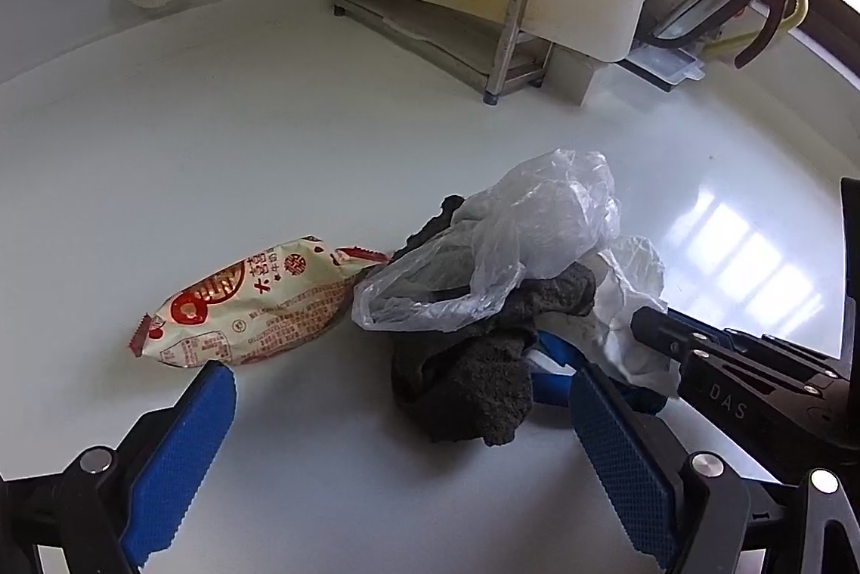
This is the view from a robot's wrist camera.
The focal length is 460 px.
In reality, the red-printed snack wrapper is 4.3cm wide.
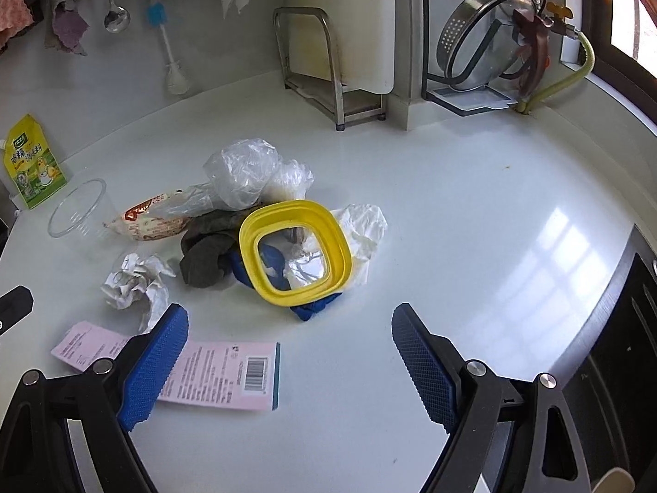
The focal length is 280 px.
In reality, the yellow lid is 7.1cm wide.
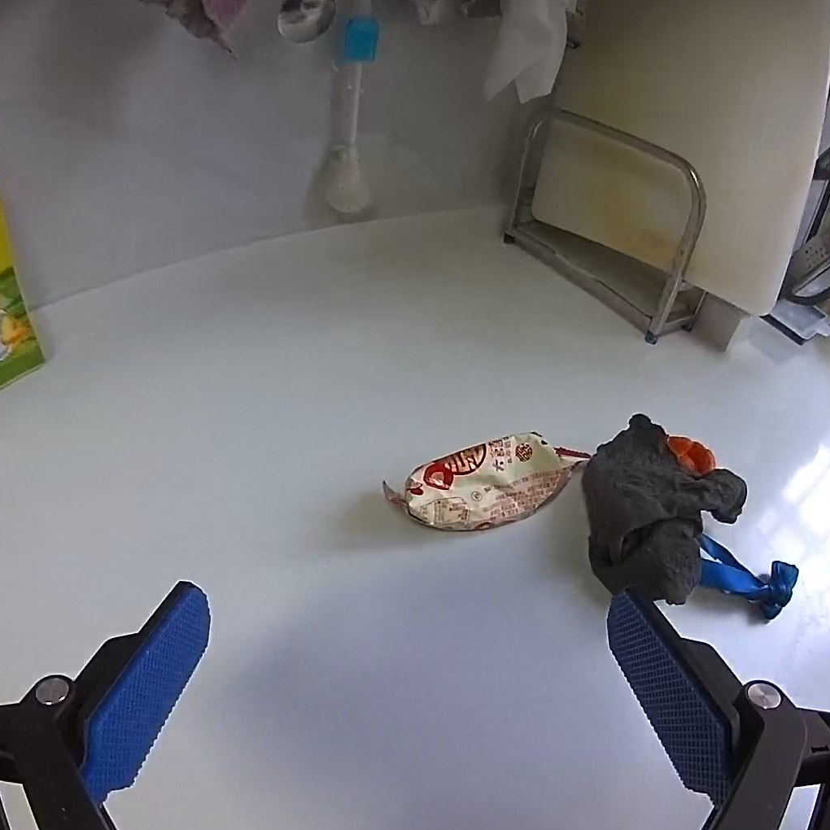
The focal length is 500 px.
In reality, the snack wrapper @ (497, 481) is 4.4cm wide.
